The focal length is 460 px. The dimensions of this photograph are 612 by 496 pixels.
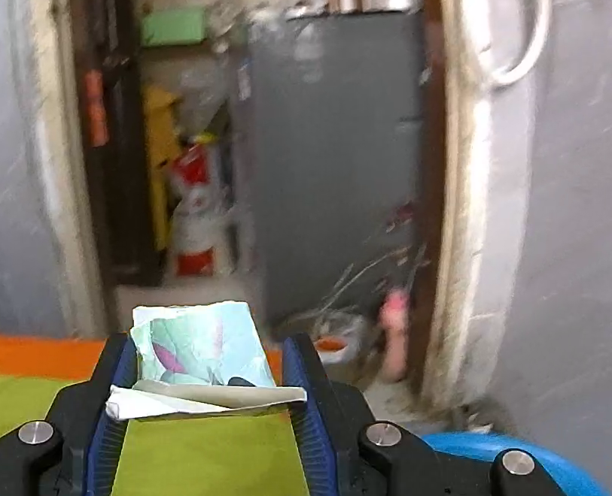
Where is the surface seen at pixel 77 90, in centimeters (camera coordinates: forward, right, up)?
(69.4, -38.5, 27.5)

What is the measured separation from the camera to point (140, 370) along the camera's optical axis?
0.368 ft

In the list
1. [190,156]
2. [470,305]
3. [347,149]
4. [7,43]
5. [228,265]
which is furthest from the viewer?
[228,265]

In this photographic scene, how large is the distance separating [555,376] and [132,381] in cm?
84.0

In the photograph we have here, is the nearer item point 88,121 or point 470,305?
point 88,121

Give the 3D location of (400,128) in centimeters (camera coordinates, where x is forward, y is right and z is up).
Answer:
(114.2, 24.8, 29.9)

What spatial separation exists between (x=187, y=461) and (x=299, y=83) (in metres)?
0.956

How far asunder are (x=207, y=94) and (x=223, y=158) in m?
0.253

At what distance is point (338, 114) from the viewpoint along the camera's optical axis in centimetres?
109.6

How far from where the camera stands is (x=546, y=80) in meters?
0.700

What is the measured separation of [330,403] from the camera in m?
0.093

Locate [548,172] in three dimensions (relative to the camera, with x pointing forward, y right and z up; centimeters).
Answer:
(74.4, 44.3, 12.5)

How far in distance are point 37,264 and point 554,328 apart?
36.60 inches

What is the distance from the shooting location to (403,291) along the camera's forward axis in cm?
110.5

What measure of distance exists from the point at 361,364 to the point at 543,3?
0.838 m

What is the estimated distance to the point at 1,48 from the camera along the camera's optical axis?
57.1 cm

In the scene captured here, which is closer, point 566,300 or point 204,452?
point 204,452

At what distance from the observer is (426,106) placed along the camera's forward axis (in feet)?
3.720

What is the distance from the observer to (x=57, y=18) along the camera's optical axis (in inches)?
23.55

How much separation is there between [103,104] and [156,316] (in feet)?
4.873

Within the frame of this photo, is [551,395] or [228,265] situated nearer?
[551,395]

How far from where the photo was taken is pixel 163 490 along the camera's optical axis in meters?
0.221

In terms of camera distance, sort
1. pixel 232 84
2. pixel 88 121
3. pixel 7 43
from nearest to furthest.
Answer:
pixel 7 43 → pixel 88 121 → pixel 232 84
